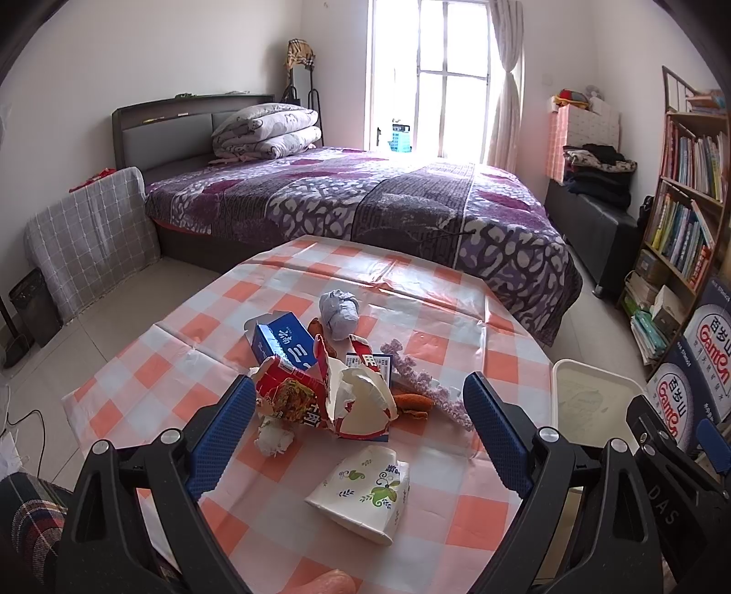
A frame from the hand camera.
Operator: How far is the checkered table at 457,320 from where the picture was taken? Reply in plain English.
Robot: The depth is 42.8 centimeters.
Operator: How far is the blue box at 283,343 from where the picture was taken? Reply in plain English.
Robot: The depth is 34.0 centimeters.
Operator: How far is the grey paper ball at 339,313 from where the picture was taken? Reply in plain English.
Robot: The depth is 38.3 centimeters.
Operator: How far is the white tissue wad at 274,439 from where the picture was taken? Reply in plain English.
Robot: The depth is 23.9 centimeters.
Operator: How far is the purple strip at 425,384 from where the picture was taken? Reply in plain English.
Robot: The depth is 30.4 centimeters.
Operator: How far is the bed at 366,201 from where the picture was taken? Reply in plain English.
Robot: The depth is 67.7 centimeters.
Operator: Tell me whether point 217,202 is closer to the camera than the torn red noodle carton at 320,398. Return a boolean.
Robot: False
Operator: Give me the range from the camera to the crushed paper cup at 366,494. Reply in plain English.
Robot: Looks like 19.0 centimeters.
